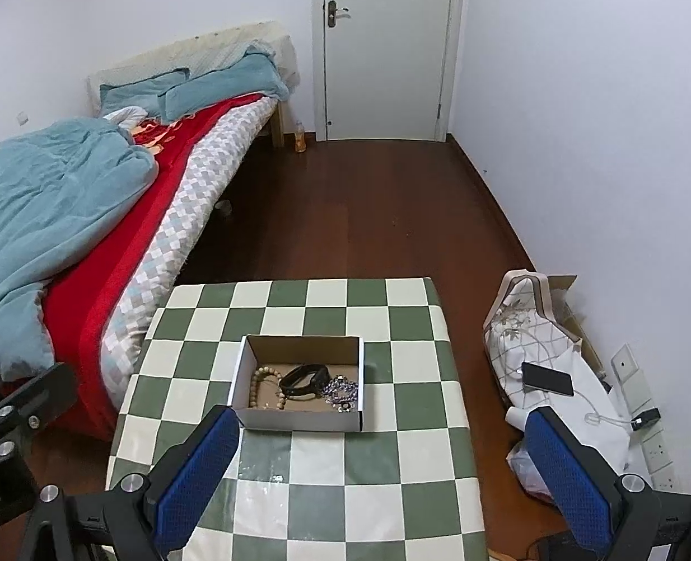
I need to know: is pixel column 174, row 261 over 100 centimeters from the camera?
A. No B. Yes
A.
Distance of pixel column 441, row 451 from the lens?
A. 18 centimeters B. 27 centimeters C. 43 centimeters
C.
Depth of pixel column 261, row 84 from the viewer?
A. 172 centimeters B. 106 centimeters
A.
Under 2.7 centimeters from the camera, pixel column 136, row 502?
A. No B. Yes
A.
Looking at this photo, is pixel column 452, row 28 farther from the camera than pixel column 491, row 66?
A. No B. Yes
B.
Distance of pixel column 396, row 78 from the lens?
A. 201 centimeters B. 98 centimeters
A.
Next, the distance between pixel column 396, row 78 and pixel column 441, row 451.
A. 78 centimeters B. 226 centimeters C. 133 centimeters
B.
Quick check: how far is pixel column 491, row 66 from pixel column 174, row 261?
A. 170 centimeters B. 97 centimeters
A.
